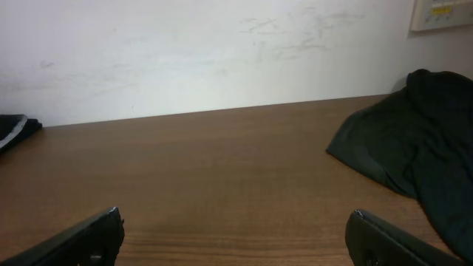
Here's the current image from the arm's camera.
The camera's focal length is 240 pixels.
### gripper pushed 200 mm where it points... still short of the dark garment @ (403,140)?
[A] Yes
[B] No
A

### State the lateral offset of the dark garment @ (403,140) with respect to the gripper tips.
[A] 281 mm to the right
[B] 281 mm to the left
A

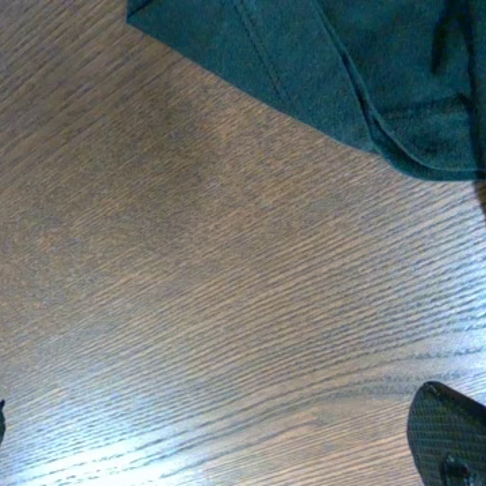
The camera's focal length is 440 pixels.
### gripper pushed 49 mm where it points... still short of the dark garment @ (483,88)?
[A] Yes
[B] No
A

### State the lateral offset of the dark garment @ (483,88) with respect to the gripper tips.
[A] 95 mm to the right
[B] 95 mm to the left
A

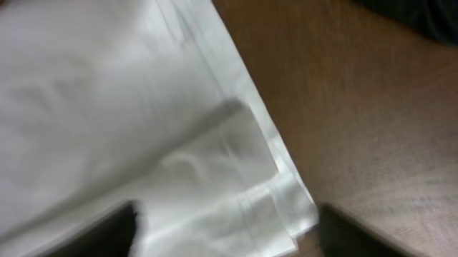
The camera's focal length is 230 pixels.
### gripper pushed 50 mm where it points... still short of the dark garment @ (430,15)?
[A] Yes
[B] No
A

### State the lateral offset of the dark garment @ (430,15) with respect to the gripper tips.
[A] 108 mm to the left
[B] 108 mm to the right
B

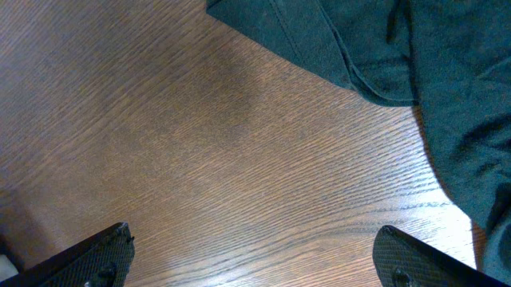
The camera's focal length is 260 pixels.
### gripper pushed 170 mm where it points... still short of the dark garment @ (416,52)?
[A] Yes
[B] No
B

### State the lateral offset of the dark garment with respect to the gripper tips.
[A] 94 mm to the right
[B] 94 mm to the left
A

